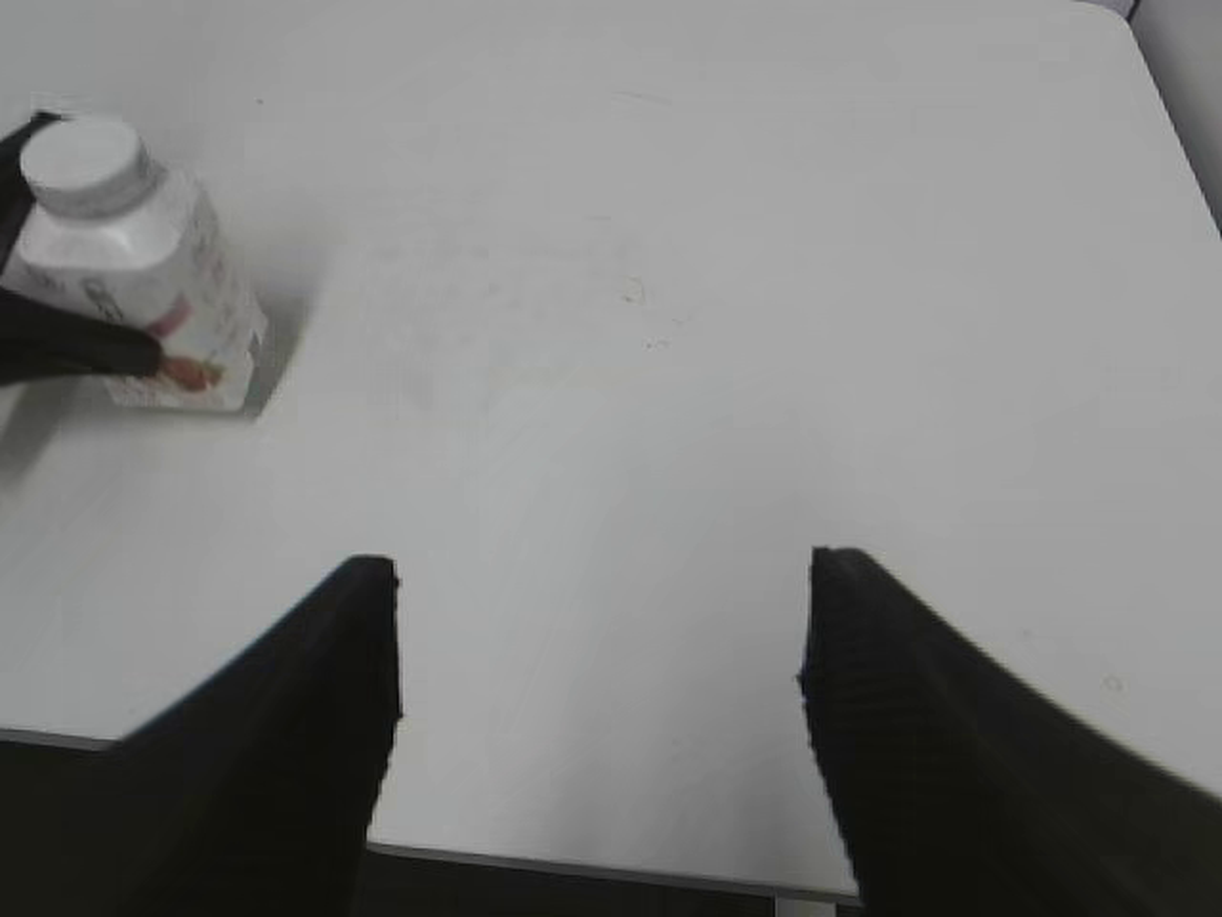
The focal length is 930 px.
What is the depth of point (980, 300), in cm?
47.2
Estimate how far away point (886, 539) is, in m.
0.389
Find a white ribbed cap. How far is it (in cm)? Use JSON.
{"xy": [86, 167], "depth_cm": 32.2}
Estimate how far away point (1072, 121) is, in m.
0.561
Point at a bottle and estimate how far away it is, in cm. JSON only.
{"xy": [121, 243], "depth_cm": 33.0}
